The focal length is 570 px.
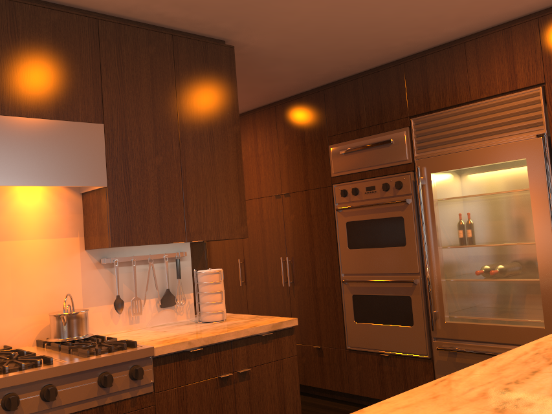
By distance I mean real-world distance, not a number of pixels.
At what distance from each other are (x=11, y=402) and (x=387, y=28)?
2.84 m

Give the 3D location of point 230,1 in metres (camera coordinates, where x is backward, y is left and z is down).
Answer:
(-2.95, 0.23, -1.06)

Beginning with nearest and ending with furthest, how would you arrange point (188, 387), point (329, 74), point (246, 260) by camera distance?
point (188, 387) → point (329, 74) → point (246, 260)

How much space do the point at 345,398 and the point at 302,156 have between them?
2031 millimetres

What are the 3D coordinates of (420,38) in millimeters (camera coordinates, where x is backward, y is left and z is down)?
(-3759, -946, -1106)

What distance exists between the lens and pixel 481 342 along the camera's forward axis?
372 centimetres

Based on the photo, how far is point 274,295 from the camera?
203 inches

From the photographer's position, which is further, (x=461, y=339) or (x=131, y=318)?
(x=461, y=339)

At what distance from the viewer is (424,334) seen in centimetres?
401

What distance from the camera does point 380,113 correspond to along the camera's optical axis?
4261 millimetres

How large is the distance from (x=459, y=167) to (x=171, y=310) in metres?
2.05

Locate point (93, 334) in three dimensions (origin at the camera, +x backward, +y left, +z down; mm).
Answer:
(-3054, 971, 676)

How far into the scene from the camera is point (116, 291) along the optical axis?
10.4ft

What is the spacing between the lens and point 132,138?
2.98 meters

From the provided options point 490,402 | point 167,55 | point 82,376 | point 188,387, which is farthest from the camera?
point 167,55

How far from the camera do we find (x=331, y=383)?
467 centimetres

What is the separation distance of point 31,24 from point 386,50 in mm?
2311

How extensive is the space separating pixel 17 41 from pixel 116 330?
5.13 ft

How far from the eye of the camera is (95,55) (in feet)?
9.45

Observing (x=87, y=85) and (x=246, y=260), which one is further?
(x=246, y=260)

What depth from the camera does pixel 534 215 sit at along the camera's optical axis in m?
3.42

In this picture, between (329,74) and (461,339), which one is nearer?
(461,339)

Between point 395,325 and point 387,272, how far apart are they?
0.39 meters
